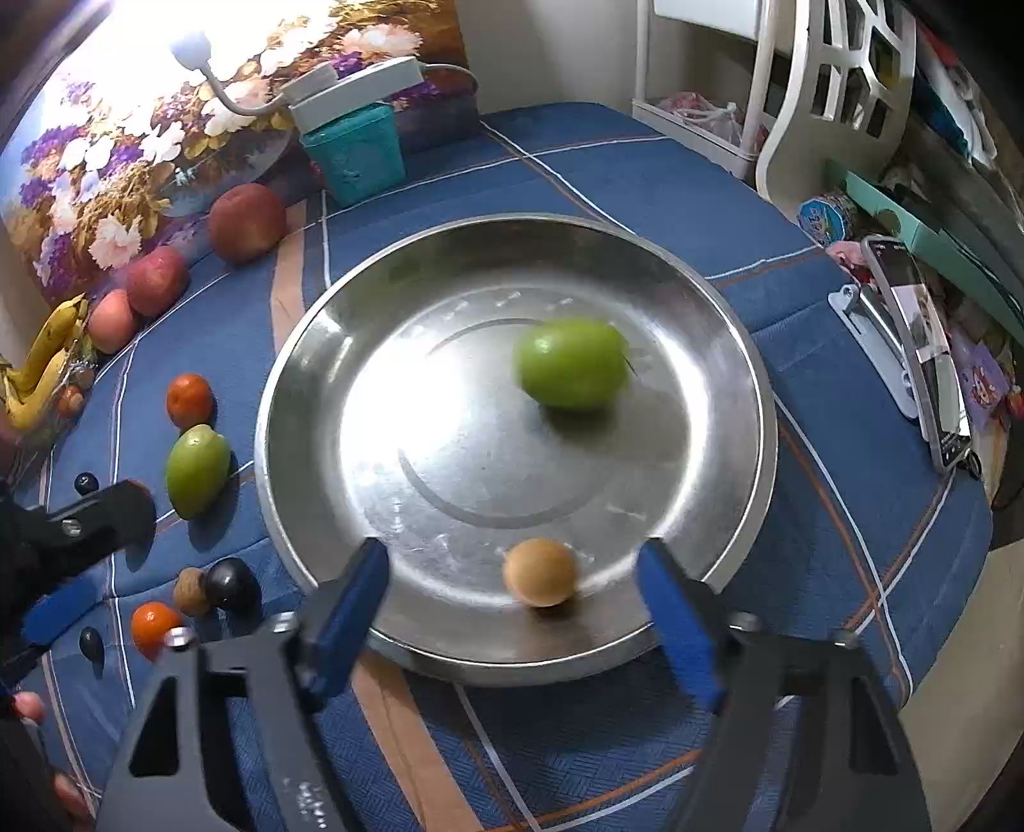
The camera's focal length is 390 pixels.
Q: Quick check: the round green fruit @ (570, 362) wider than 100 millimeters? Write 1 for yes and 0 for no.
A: 0
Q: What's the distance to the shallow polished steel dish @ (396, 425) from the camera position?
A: Around 188 millimeters
